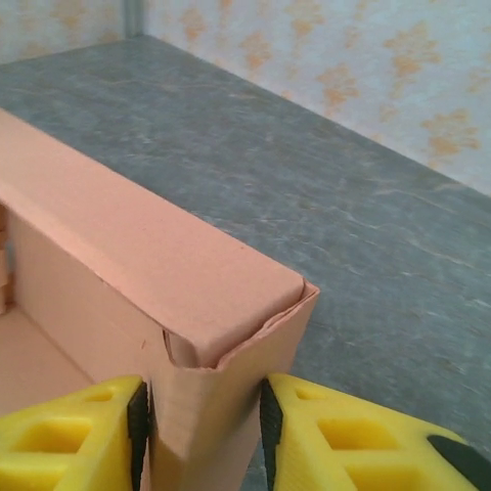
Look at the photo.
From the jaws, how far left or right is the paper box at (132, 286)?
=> 1.4 centimetres left
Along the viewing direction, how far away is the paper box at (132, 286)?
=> 7.8 centimetres
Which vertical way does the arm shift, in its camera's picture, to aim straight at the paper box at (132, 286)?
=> up
